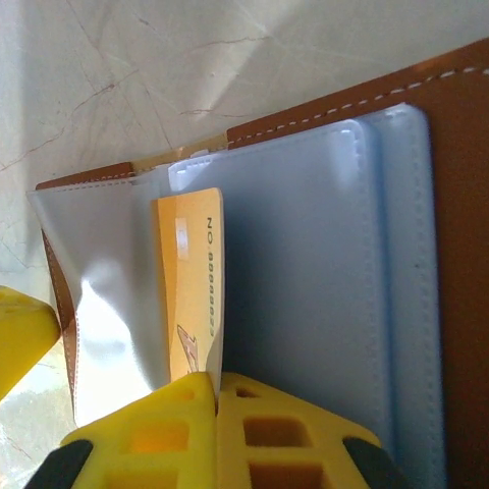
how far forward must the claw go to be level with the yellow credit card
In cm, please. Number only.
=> 1.9
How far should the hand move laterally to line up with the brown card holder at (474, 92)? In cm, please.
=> 4.3 to the right
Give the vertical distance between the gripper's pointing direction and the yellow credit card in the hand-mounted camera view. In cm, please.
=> 3.7 up
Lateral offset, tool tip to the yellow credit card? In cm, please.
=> 0.7 to the left
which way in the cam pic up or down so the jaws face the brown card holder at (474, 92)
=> up
